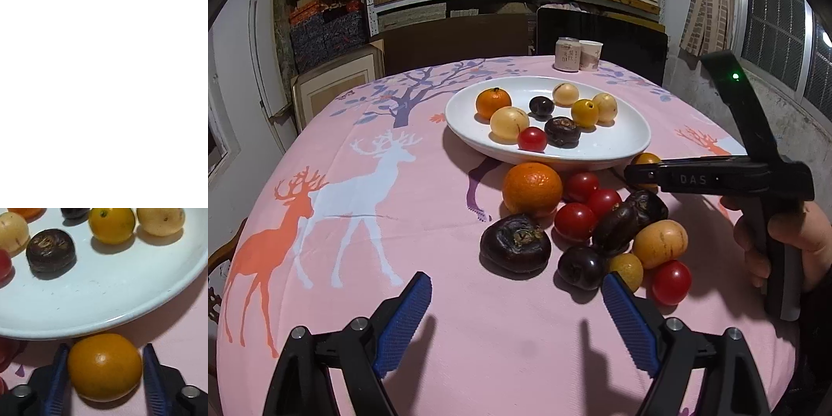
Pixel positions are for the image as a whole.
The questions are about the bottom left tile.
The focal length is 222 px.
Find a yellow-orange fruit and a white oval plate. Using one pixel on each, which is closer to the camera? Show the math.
Yellow-orange fruit: at (105, 367), depth ≈ 9.8 cm
White oval plate: at (106, 297), depth ≈ 15.1 cm
Comparison: 9.8 < 15.1
Answer: yellow-orange fruit
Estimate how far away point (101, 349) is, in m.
0.10
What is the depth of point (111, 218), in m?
0.16
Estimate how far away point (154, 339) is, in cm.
13.7
